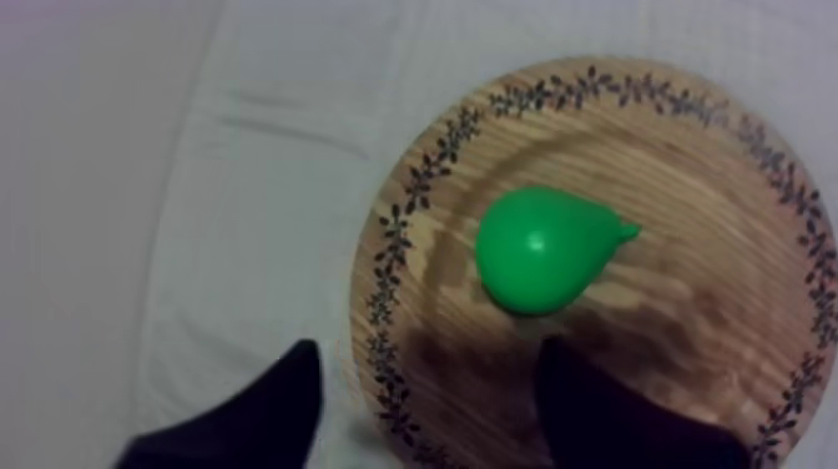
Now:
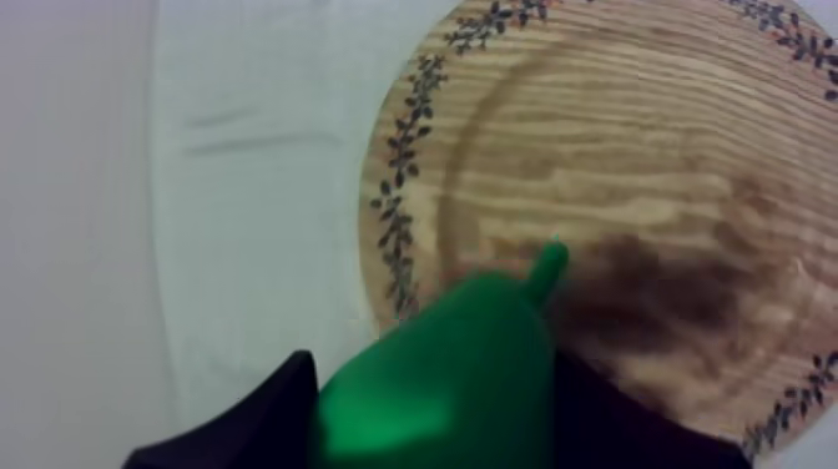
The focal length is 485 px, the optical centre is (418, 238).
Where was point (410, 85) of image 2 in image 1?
[446, 128]
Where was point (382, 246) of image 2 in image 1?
[377, 260]
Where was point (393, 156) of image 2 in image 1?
[411, 185]
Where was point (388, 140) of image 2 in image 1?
[412, 169]
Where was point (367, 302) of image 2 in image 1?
[346, 305]
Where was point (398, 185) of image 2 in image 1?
[408, 211]
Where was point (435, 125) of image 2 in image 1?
[456, 170]
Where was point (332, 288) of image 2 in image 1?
[319, 283]
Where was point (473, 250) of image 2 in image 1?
[455, 286]
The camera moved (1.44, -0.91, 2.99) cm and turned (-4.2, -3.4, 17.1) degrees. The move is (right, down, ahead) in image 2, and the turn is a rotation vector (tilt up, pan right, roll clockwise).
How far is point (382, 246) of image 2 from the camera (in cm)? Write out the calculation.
Same point in image 1: (377, 260)
Lens distortion: small
With the camera's turn undone = (377, 260) rotated by (4.2, 3.4, -17.1) degrees = (408, 232)
Parallax in x = 408 - 382 = 26 px
Pixels from centre = 408 - 418 = -10 px
Depth = (focal length * move right - pixels from centre * move ahead) / parallax = (485 * 1.44 - (-10) * 2.99) / 26 = (698.4 - (-29.9)) / 26 = 728.3 / 26 = 28.0 cm
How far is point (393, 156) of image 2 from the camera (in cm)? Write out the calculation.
Same point in image 1: (411, 185)
Lens distortion: small
With the camera's turn undone = (411, 185) rotated by (4.2, 3.4, -17.1) degrees = (419, 149)
Parallax in x = 419 - 393 = 26 px
Pixels from centre = 419 - 418 = 1 px
Depth = (focal length * move right - pixels from centre * move ahead) / parallax = (485 * 1.44 - 1 * 2.99) / 26 = (698.4 - 2.99) / 26 = 695.41 / 26 = 26.7 cm
